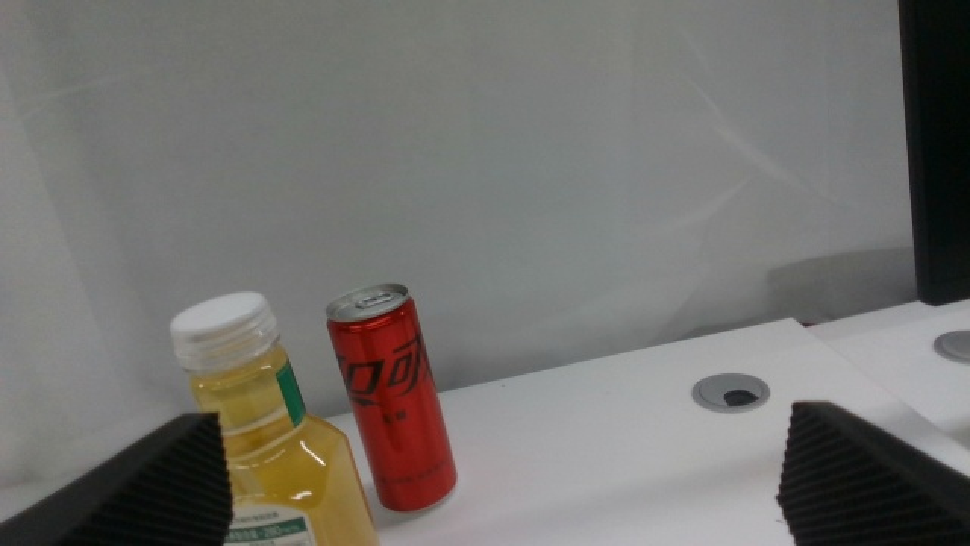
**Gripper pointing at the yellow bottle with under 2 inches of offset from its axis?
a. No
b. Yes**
a.

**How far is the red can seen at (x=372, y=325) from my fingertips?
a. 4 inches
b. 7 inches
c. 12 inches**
c.

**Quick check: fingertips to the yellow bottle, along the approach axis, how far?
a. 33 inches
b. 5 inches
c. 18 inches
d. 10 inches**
b.

